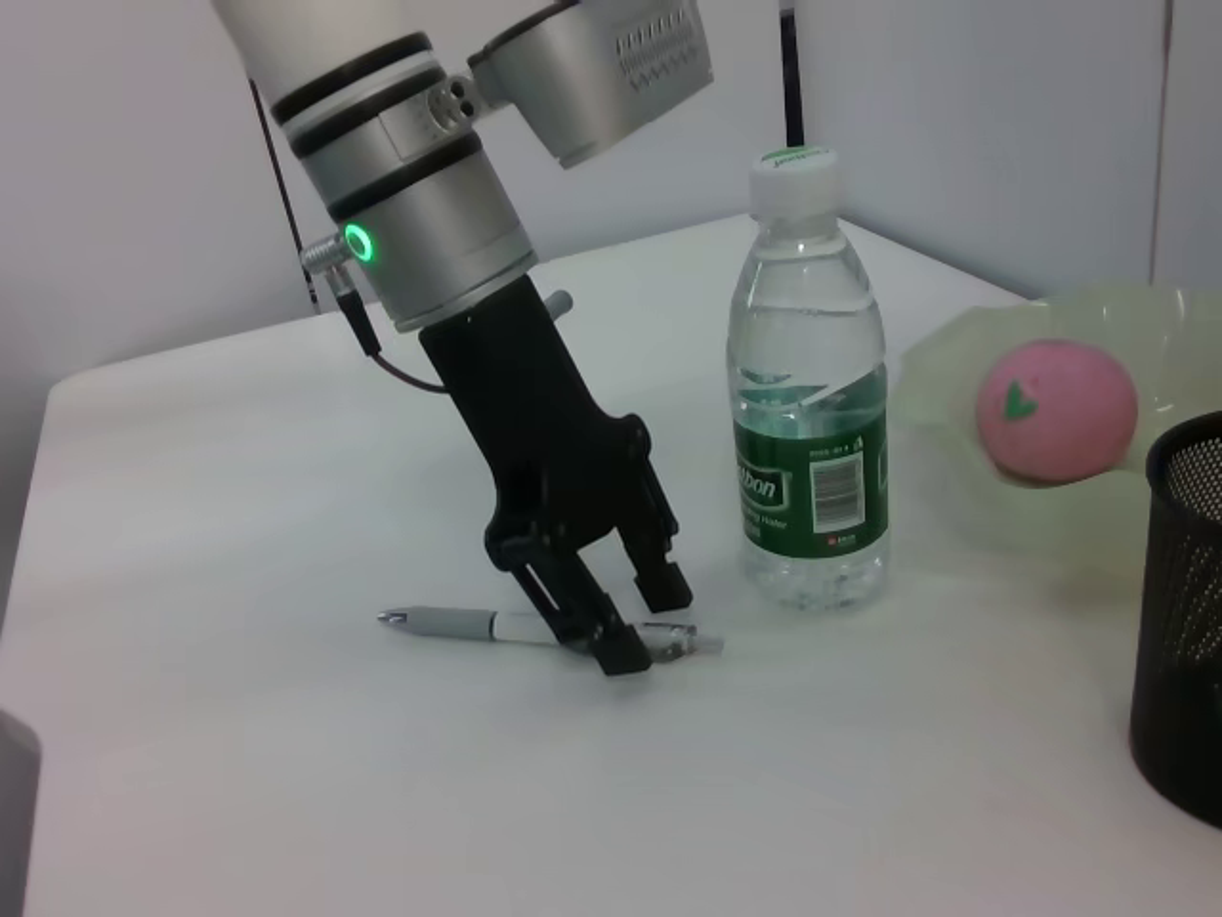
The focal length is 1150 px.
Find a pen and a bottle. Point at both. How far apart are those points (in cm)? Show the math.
Pen: at (501, 623), depth ≈ 48.7 cm
Bottle: at (812, 392), depth ≈ 41.8 cm
Gap across the image ≈ 15.2 cm
Depth gap = 48.7 − 41.8 = 6.9 cm
Distance = √(gap across the image² + depth gap²) = √(15.2² + 6.9²) = 16.7 cm
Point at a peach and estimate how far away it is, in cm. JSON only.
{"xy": [1054, 405], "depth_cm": 50.3}
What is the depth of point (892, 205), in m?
0.872
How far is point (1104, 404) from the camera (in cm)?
50.0
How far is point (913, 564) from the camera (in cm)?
49.2
